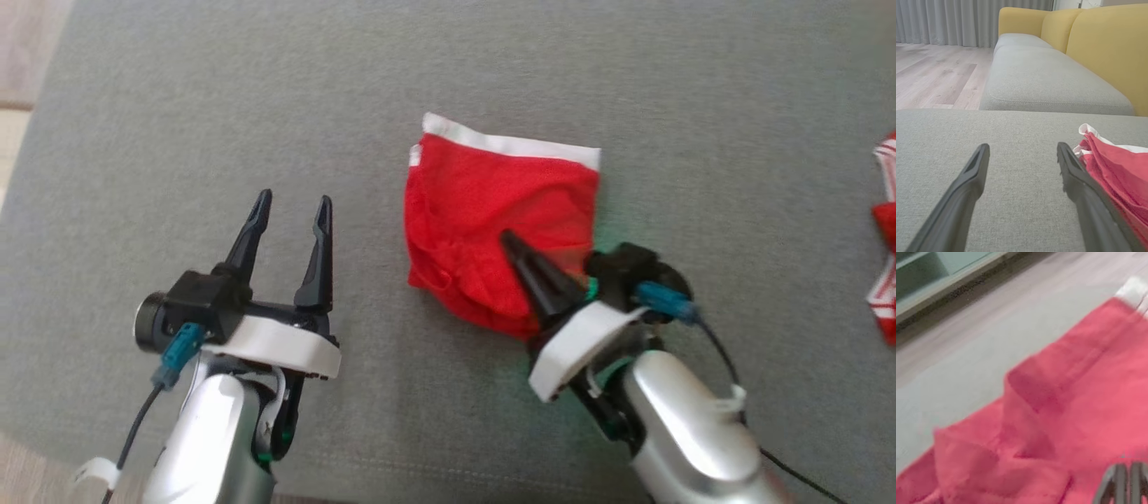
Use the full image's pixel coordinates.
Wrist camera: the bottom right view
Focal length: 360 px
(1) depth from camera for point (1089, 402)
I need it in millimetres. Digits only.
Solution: 147
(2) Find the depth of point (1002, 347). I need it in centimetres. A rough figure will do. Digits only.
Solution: 42
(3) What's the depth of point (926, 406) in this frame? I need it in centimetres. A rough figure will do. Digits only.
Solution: 39
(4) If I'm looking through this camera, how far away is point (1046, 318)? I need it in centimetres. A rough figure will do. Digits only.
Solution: 44
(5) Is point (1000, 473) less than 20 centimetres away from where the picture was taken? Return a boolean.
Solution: True
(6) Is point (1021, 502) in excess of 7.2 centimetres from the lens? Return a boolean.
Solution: True
